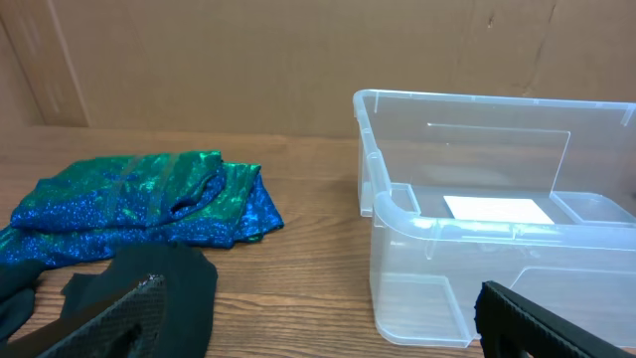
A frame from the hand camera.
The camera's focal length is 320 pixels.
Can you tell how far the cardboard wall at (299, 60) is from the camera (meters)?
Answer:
0.56 meters or so.
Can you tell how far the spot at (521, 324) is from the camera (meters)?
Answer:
0.07 meters or so.
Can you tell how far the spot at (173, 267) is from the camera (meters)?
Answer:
0.30 meters or so.
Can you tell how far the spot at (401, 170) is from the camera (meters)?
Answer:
0.45 meters or so.
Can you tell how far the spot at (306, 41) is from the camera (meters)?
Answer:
0.54 meters or so.
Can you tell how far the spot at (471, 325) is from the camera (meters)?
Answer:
0.25 meters or so.
